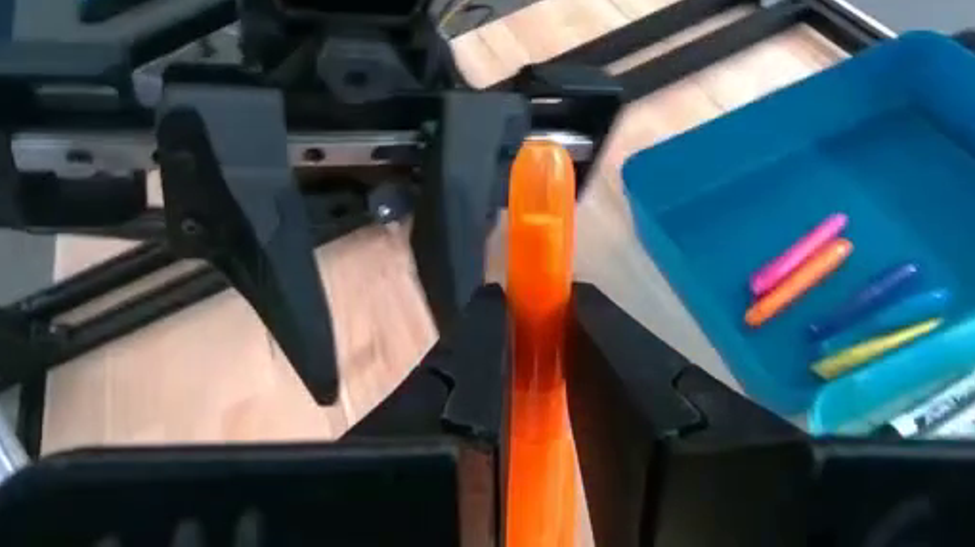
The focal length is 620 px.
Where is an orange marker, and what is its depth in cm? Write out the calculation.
Location: (828, 257)
Endpoints: (746, 322), (849, 242)
Apparent span = √((849 - 746)² + (322 - 242)²) = 130 px
Physical span ≈ 9.0 cm
Depth = focal length · physical span / apparent span = 620 · 9.0 / 130 = 42.9 cm
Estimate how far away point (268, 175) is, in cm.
15.4
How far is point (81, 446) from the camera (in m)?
0.457
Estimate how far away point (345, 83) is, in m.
0.183
